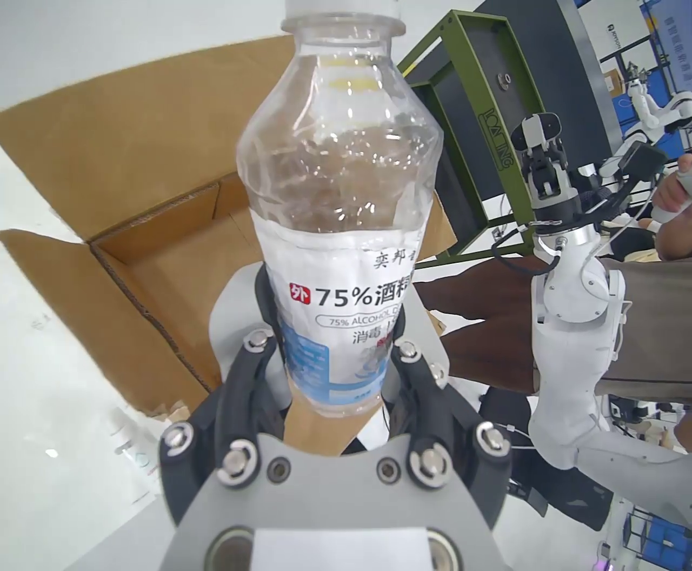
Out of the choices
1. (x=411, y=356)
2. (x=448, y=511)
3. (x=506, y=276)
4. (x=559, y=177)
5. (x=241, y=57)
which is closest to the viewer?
(x=448, y=511)

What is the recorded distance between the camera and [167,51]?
36.79 inches

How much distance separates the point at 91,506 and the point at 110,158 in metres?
0.484

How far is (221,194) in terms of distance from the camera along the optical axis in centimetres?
34.2

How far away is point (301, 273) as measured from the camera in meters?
0.080

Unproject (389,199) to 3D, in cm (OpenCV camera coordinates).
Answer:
(1.4, -2.4, 6.9)

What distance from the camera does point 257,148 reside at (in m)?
0.068

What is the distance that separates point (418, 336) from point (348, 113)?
0.080 m

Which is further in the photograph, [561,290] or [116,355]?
[561,290]

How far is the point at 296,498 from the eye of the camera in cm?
5.3

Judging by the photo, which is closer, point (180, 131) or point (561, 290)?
point (180, 131)

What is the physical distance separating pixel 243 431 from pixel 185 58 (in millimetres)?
305

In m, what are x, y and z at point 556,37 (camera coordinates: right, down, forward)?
(0.762, -0.869, 0.778)

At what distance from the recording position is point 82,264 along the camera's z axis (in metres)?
0.217

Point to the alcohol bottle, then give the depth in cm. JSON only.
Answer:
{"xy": [335, 206], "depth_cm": 6.8}

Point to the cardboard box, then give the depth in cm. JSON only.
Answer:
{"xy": [135, 255], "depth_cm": 36.5}

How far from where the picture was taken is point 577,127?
904 mm

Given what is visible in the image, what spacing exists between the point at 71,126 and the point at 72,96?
2.3 centimetres

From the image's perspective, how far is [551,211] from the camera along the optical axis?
1.106 feet
